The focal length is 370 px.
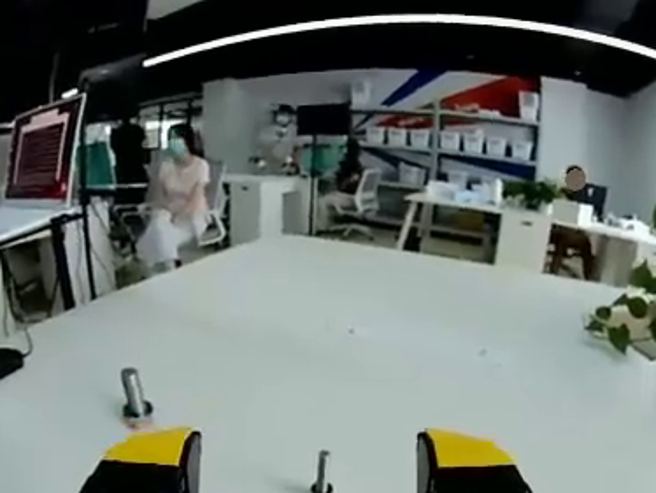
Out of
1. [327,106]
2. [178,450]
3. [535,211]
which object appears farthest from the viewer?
[327,106]

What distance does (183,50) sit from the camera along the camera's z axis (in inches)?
176.83

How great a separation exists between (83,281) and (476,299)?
7.061 feet

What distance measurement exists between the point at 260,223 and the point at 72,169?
10.332 ft

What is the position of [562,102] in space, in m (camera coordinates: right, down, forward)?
(3.554, -2.200, 4.465)

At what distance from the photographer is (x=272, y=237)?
125.8 cm

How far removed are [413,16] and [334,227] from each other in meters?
2.859

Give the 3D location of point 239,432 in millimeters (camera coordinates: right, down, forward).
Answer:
(-91, 196, 348)

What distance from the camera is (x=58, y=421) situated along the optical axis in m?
0.301

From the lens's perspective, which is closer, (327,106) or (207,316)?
(207,316)

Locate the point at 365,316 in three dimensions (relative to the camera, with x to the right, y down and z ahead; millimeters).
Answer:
(70, 128, 667)

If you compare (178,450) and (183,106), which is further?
(183,106)

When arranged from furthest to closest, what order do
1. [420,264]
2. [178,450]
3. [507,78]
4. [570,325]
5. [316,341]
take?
[507,78]
[420,264]
[570,325]
[316,341]
[178,450]

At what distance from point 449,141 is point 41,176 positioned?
5456 mm

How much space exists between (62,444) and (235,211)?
3.650 m

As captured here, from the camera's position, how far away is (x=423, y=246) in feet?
14.616

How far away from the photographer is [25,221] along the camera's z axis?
0.524 meters

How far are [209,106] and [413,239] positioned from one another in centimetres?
438.0

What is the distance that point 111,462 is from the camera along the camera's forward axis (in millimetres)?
71

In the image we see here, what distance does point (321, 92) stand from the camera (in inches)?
236.22

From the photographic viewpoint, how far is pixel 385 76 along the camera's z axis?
18.613 feet

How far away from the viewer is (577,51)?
3862 millimetres

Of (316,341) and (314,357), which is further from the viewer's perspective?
(316,341)
